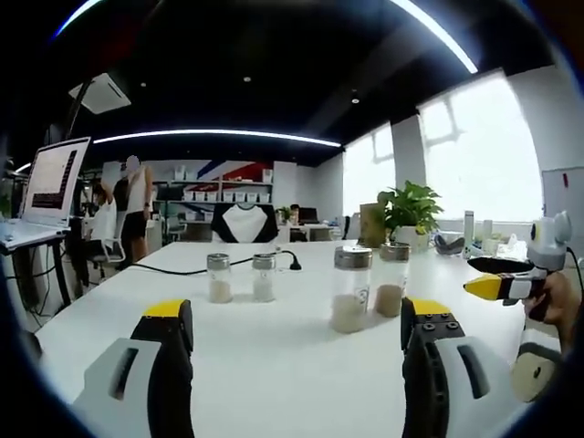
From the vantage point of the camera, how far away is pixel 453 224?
170.0 centimetres

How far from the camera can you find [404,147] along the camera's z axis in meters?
2.542

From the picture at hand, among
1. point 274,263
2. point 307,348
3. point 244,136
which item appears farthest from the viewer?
point 244,136

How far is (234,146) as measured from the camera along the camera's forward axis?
4458 mm

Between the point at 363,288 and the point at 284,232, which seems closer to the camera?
the point at 363,288

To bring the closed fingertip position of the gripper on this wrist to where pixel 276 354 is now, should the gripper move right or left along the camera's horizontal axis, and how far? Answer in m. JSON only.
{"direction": "left", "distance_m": 0.024}

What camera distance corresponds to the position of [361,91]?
2.268 meters

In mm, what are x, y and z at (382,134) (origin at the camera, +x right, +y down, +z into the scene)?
(1531, -1499, 3058)

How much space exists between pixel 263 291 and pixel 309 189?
512.5 centimetres

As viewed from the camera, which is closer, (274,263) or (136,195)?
(274,263)

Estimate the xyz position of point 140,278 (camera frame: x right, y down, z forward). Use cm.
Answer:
(-40.0, 15.6, 34.9)

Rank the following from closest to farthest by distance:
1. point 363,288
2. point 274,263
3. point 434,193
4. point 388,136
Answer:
point 363,288
point 274,263
point 434,193
point 388,136

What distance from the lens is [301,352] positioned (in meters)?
0.195

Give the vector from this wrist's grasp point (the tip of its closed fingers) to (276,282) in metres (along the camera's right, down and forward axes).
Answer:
(-0.053, 0.112, 0.336)

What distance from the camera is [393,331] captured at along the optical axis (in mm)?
223

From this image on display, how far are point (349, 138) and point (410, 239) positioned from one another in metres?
3.573

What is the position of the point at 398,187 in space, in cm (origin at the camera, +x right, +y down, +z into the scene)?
(157.2, -46.6, 274.4)

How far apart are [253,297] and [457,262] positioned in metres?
0.744

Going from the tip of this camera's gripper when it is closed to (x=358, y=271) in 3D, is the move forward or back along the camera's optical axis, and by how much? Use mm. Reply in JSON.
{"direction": "forward", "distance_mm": 112}

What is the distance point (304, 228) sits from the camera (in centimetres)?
312.2

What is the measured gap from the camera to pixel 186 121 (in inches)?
113.97

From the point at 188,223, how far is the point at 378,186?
4.357m

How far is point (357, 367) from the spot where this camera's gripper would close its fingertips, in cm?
14.0

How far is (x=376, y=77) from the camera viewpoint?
1.881 meters

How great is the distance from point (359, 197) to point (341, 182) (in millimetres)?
753

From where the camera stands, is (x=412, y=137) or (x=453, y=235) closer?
(x=453, y=235)

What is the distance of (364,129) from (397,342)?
3.859 m
